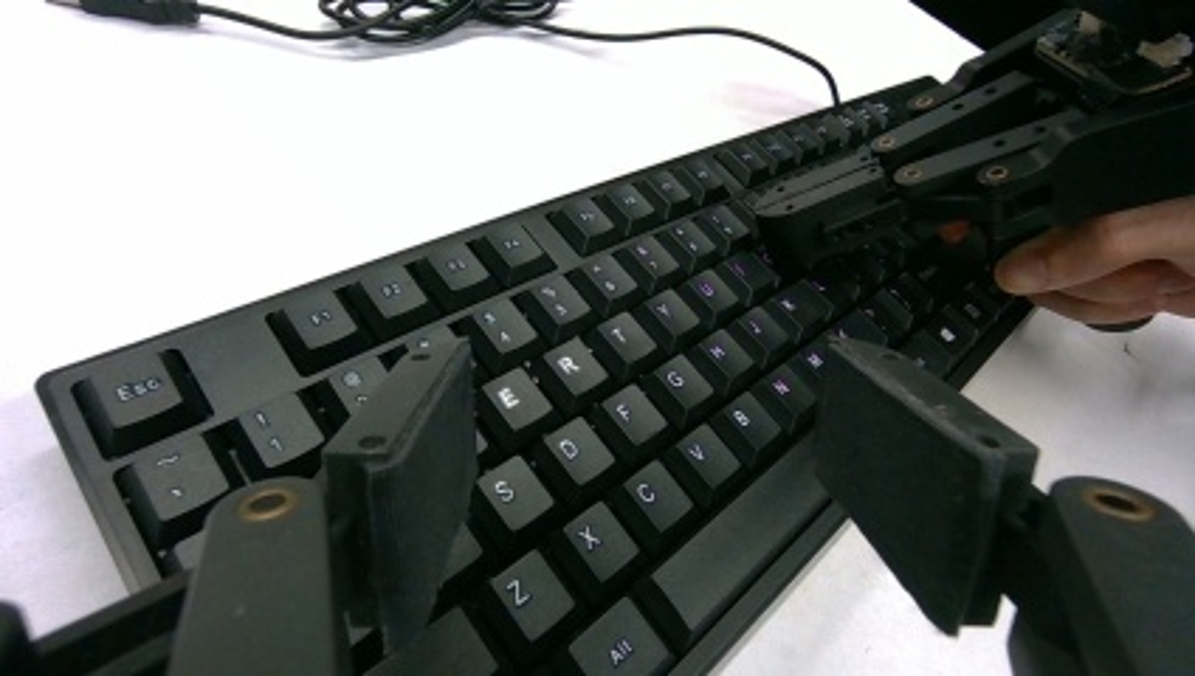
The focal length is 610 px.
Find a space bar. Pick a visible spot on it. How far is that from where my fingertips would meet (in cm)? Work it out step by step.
Where the fingertips would meet: at (653, 373), depth ≈ 11.2 cm
Space bar: at (694, 584), depth ≈ 13.5 cm
Forward = object depth - fingertip depth = 13.5 - 11.2 = 2.3 cm
Right of the fingertips ≈ 1.1 cm
Down from the fingertips ≈ 4.8 cm
Distance = √(forward² + right² + down²) = √(2.3² + 1.1² + 4.8²) = 5.4 cm
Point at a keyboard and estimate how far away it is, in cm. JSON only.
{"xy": [652, 514], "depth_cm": 14.0}
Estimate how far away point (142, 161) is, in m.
0.181
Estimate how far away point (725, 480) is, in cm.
15.1
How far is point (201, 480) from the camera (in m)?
0.116
